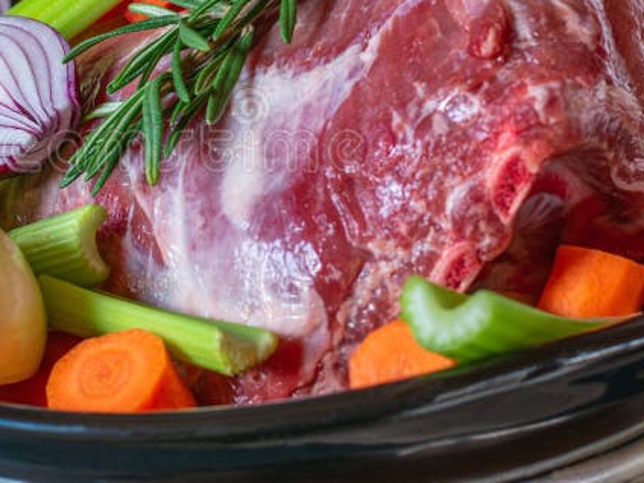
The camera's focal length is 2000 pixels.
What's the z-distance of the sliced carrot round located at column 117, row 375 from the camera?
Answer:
60.3 centimeters
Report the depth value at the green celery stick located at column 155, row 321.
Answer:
61.8 centimeters
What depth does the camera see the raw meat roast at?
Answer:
59.7 centimeters
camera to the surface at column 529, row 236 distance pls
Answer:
60.9 centimeters
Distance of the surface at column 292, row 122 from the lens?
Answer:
62.1 centimeters
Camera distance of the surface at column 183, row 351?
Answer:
61.2 centimeters
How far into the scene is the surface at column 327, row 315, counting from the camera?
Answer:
60.4 centimeters
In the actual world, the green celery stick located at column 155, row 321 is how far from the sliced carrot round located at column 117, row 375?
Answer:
2.4 centimeters
